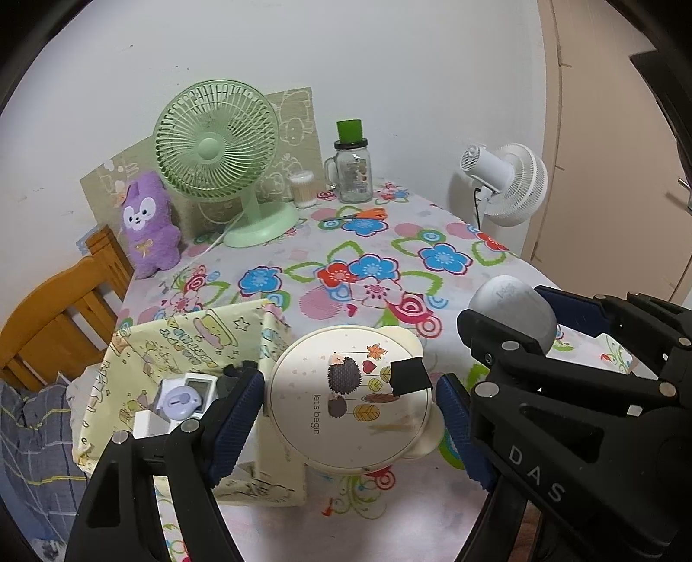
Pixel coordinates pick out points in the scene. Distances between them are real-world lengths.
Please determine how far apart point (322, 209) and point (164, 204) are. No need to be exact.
35 cm
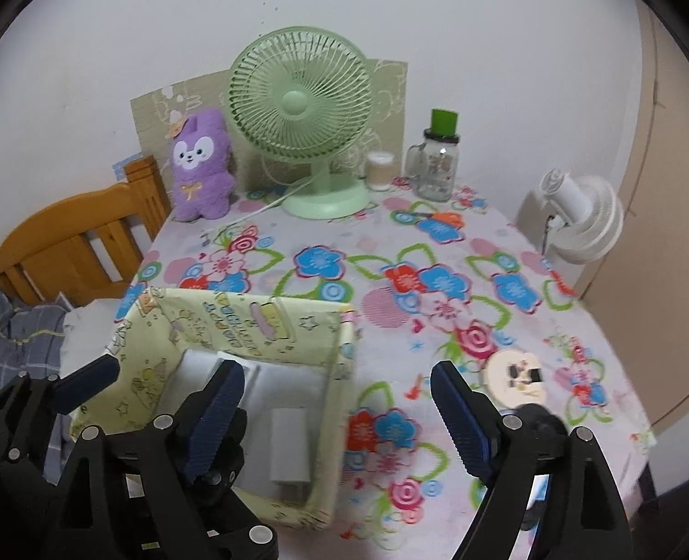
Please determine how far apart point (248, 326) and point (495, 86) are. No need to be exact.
74 cm
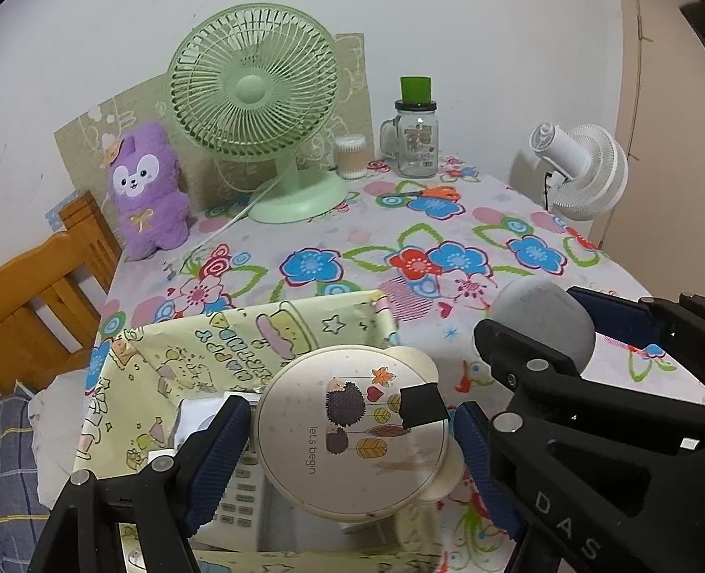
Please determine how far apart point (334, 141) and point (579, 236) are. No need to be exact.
44 cm
